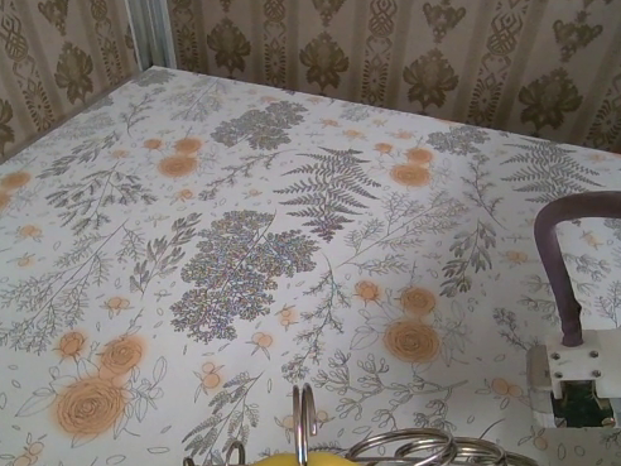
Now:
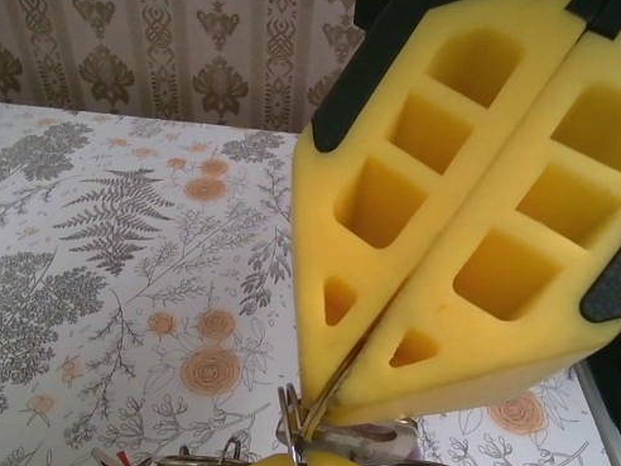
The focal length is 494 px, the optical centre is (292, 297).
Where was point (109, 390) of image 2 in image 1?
[319, 340]
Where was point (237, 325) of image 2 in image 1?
[438, 304]
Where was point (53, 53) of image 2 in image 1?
[280, 38]
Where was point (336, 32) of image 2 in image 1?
[567, 29]
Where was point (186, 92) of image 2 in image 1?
[394, 82]
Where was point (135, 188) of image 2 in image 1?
[345, 166]
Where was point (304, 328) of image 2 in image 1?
moved
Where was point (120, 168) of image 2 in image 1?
[331, 147]
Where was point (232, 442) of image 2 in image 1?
[431, 408]
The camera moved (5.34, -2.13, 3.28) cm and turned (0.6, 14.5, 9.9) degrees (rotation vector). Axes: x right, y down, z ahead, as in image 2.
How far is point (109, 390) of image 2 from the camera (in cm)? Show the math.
In image 1: (319, 340)
Lens distortion: small
With the camera's turn undone = (319, 340) rotated by (-0.6, -14.5, -9.9) degrees = (201, 352)
Parallax in x = 201 − 109 = 92 px
Pixels from centre = 201 − 292 = -91 px
Depth = (focal length × move right − pixels from centre × move ahead) / parallax = (494 × 5.34 − (-91) × 3.28) / 92 = (2637.96 − (-298.48)) / 92 = 2936.44 / 92 = 31.9 cm
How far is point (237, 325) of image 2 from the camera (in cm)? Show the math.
In image 1: (438, 304)
Lens distortion: small
With the camera's turn undone = (438, 304) rotated by (-0.6, -14.5, -9.9) degrees = (309, 295)
Parallax in x = 309 − 237 = 72 px
Pixels from centre = 309 − 292 = 17 px
Depth = (focal length × move right − pixels from centre × move ahead) / parallax = (494 × 5.34 − 17 × 3.28) / 72 = (2637.96 − 55.76) / 72 = 2582.2 / 72 = 35.9 cm
